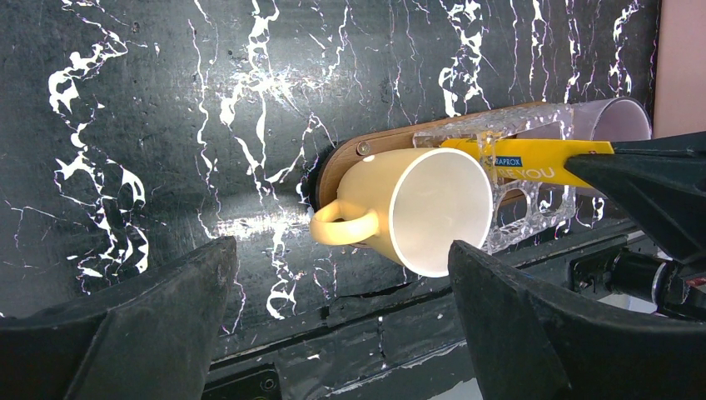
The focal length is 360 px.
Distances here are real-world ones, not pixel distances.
Between the spot at <137, 237> and the spot at <79, 303>, the distance is 0.21 m.
The camera depth at the spot at <141, 197> is 0.27 m.
Weighing the spot at <79, 303> against the spot at <137, 237> for camera distance, the nearer is the spot at <79, 303>.
From the lens, the spot at <156, 312> is about 0.09 m away.
